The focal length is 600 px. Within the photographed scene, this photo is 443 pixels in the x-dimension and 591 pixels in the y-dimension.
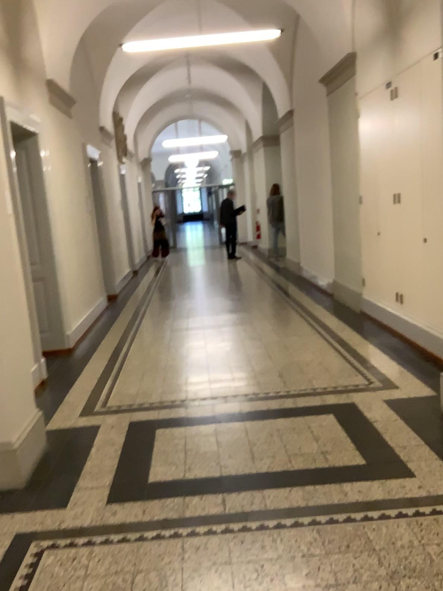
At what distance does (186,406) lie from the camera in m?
4.46

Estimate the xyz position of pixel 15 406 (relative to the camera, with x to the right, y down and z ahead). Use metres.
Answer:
(-1.14, 0.62, 3.31)

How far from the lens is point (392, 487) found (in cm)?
300

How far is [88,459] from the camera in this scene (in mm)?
3618

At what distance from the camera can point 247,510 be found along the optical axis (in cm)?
288

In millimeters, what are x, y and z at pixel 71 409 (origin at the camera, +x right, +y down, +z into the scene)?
(-1145, 871, 4553)

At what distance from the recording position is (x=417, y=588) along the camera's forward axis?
2.23 m

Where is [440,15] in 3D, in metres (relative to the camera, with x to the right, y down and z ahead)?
(1.33, -1.70, 3.70)

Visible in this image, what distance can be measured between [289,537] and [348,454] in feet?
3.06

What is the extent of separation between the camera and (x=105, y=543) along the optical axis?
2677mm

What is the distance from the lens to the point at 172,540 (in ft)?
8.71

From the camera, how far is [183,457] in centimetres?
355

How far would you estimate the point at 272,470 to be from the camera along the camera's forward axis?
10.8ft
